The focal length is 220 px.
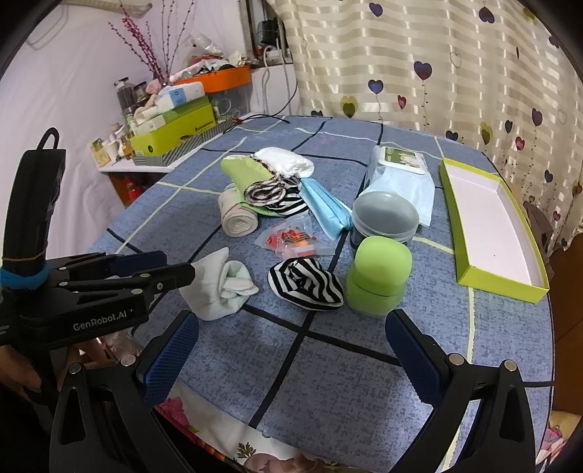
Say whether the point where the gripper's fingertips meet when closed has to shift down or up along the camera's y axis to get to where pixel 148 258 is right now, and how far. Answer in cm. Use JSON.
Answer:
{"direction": "up", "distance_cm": 2.6}

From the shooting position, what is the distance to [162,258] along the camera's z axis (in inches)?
7.63

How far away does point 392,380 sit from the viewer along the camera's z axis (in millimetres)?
151

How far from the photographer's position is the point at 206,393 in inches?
6.11

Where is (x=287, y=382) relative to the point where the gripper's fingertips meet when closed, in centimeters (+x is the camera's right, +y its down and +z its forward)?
(-0.4, 7.6, 3.3)

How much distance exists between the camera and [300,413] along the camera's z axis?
142 millimetres

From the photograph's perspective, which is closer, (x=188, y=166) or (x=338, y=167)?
(x=338, y=167)

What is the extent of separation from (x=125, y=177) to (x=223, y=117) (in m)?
0.607

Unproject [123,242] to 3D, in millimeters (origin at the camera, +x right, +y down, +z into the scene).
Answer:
(-294, -8, 313)

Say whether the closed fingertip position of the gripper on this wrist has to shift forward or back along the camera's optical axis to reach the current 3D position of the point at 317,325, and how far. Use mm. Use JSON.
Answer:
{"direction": "forward", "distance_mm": 69}

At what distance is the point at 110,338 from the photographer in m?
0.193

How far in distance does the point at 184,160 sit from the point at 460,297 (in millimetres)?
654

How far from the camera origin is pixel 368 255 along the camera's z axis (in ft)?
0.567

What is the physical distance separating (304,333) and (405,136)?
0.564 metres

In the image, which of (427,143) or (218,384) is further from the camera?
(427,143)

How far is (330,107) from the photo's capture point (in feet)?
2.051

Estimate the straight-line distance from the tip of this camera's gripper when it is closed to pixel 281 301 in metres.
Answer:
0.091

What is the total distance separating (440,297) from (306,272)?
14.9cm

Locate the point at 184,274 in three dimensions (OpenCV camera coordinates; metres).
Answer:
(-0.083, 0.021, 0.162)

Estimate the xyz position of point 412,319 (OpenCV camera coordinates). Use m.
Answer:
(0.118, 0.070, 0.187)

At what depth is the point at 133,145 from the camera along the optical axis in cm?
54.0

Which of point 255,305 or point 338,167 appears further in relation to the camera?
point 338,167

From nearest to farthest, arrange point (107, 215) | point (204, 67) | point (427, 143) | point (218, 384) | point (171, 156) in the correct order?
point (218, 384) → point (427, 143) → point (171, 156) → point (204, 67) → point (107, 215)

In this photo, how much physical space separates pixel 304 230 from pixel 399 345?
0.187 metres

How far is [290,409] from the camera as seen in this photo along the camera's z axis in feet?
0.475

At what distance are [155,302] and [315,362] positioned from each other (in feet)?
0.626

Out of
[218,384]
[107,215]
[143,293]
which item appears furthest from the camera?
[107,215]
